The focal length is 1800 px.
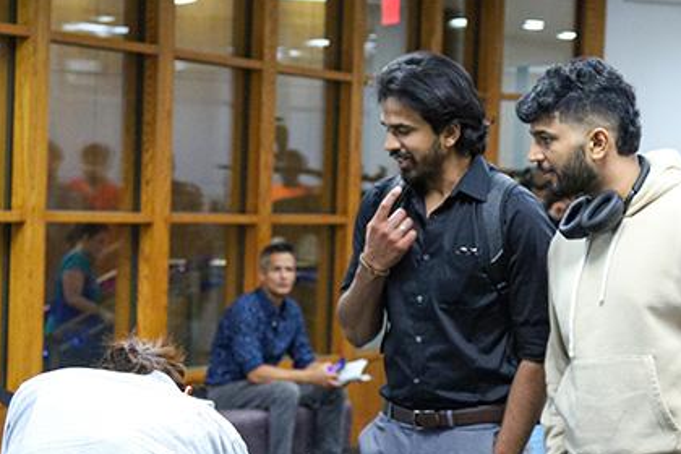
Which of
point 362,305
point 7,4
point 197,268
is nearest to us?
point 362,305

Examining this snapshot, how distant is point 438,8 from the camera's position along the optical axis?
36.5 ft

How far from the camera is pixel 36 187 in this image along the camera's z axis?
804cm

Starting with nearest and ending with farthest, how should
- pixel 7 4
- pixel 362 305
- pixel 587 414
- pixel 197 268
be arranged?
pixel 587 414 < pixel 362 305 < pixel 7 4 < pixel 197 268

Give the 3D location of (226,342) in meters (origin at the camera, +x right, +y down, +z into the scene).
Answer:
(-0.53, 0.54, 8.36)

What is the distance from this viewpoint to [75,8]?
837cm

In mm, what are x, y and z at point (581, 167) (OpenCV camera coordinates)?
(432, -106, 3224)

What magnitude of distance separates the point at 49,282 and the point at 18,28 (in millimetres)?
1199

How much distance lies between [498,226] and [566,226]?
1.43ft

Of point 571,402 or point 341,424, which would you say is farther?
point 341,424

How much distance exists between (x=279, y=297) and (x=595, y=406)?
523 cm

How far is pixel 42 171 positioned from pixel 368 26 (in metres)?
3.02

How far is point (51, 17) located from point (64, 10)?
184 millimetres

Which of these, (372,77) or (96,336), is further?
(372,77)

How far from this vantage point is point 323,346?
10.4m

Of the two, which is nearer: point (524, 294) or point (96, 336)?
point (524, 294)

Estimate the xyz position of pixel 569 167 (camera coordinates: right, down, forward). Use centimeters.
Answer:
(41, -11, 323)

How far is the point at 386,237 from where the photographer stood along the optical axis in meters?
3.70

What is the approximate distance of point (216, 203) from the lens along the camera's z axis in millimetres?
9519

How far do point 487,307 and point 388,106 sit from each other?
1.51 ft

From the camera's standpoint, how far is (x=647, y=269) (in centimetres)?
314

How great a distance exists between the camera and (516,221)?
145 inches

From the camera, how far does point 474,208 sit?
12.2ft
